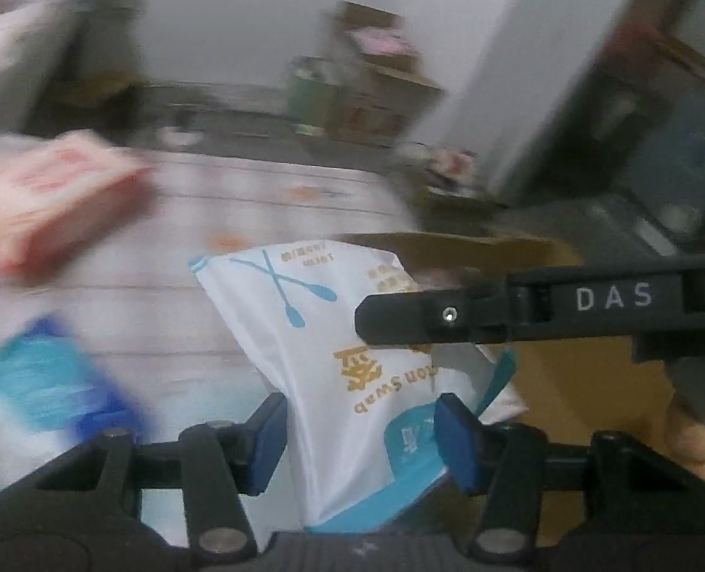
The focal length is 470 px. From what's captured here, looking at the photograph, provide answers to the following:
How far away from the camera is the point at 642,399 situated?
391 millimetres

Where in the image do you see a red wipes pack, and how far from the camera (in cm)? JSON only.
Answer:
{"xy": [48, 203], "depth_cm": 33.9}

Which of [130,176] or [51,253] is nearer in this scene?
[51,253]

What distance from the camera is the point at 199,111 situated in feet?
5.107

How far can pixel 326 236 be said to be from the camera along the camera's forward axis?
20.52 inches

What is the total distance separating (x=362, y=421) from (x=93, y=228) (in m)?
0.368

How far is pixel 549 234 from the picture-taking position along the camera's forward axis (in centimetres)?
183.2

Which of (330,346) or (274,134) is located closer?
(330,346)

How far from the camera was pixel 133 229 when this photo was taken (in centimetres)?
42.7

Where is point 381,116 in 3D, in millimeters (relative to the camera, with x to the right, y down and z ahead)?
(106, -639, 1701)

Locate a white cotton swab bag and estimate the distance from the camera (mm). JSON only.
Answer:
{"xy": [321, 342], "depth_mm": 149}

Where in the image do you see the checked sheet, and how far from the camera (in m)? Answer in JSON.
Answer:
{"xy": [233, 215], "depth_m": 0.494}

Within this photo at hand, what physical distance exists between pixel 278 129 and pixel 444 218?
26.99 inches

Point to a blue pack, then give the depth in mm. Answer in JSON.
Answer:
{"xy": [54, 387], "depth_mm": 239}

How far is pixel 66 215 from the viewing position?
1.164 feet

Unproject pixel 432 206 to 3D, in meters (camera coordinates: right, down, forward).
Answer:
(0.259, -0.259, 1.506)

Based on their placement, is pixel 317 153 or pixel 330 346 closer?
pixel 330 346

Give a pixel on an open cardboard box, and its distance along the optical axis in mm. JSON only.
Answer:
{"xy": [568, 387], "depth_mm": 469}

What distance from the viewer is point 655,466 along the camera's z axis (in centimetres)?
7.4

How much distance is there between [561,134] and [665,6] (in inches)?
56.77

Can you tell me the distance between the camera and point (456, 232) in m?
1.573

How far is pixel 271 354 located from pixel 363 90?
162.0 centimetres
